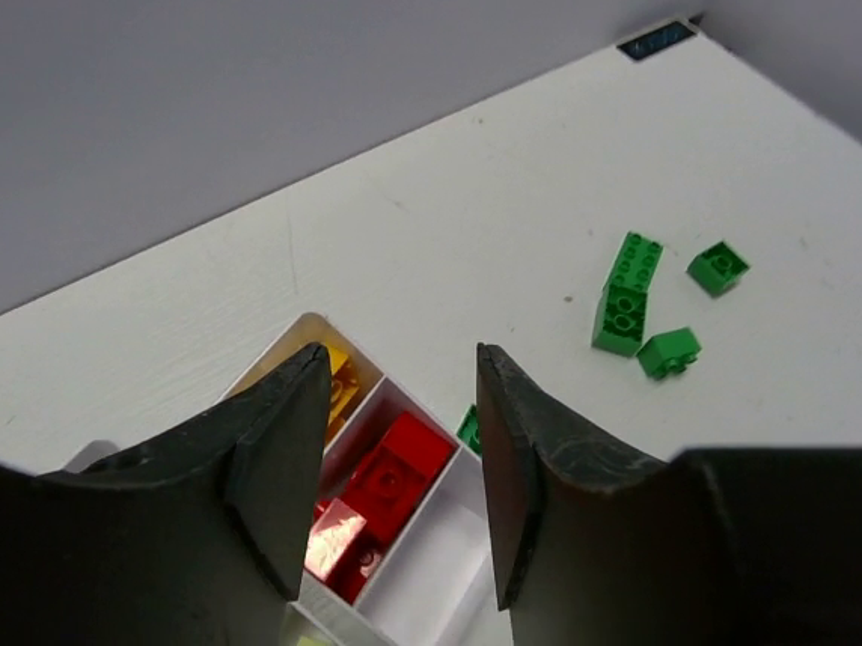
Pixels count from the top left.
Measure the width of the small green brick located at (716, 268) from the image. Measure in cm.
Looks like 4.1cm.

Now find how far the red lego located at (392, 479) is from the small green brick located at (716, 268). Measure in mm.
Roughly 324mm.

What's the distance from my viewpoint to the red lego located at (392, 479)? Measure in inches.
It's 11.9in away.

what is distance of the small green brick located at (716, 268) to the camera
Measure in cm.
About 47.2cm from the camera.

